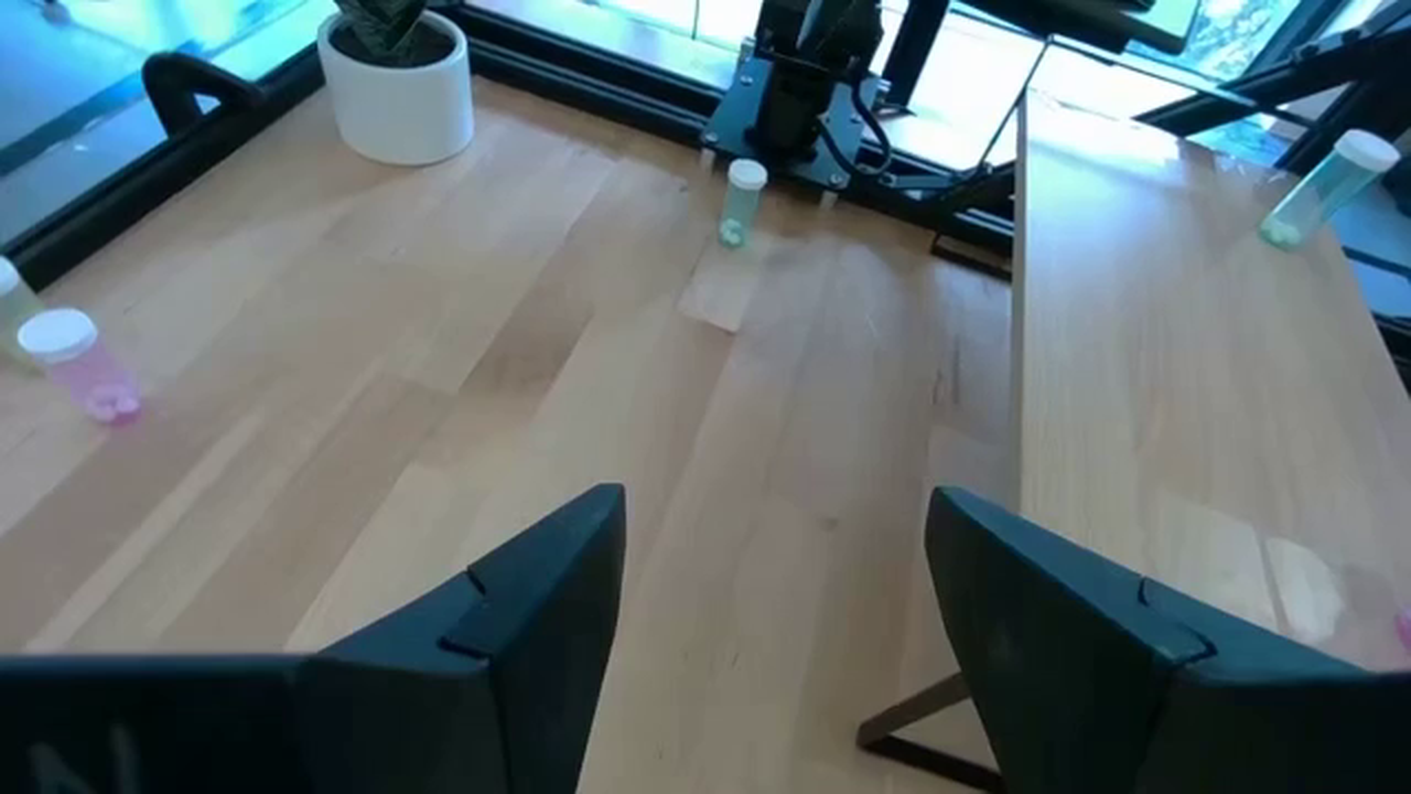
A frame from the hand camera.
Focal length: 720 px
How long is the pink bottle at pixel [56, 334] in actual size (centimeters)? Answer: Approximately 6.5 cm.
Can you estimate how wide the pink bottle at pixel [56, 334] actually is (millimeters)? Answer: Approximately 25 mm.
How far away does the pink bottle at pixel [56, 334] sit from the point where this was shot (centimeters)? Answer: Approximately 32.7 cm.
